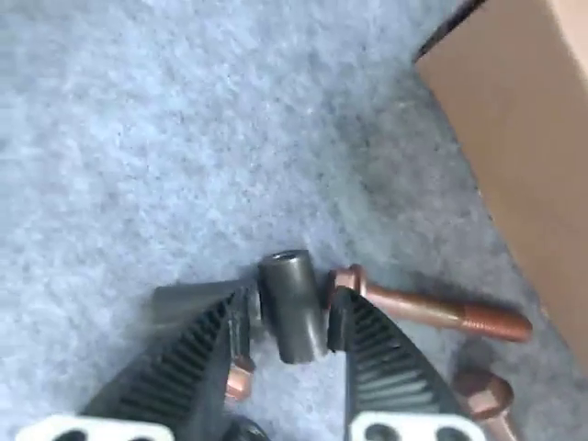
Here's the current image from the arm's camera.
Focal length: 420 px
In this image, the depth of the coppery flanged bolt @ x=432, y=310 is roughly fourteen centimetres.
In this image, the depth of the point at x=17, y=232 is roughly fourteen centimetres.
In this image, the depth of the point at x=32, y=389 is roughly fourteen centimetres.
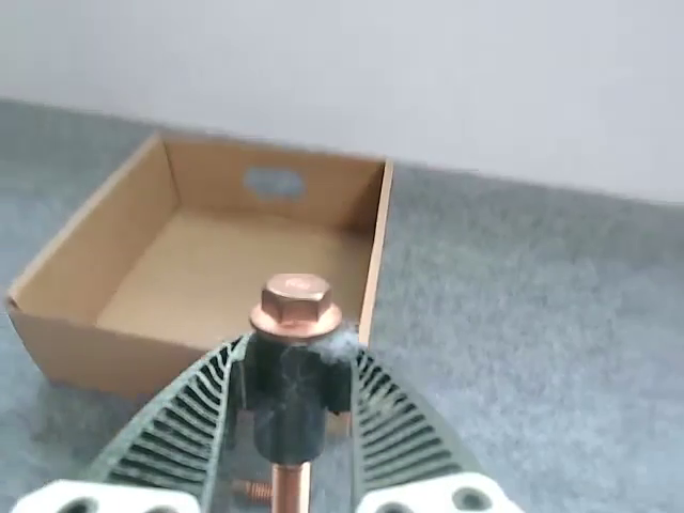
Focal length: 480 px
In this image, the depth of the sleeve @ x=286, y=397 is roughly eleven centimetres.
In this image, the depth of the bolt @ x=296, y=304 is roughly eleven centimetres.
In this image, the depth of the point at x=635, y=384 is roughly twenty-nine centimetres.
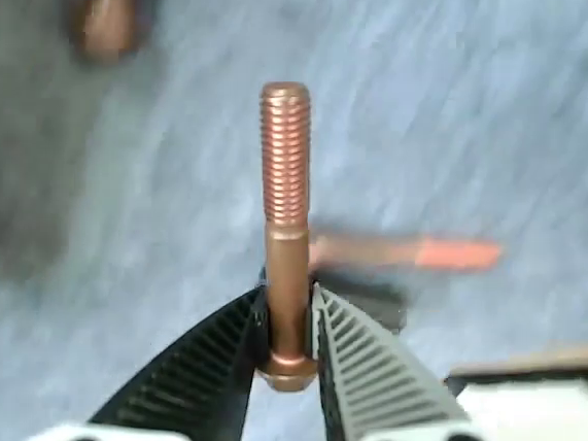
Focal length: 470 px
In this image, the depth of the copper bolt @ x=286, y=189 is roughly ten centimetres.
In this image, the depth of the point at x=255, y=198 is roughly fifteen centimetres.
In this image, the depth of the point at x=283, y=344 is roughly twelve centimetres.
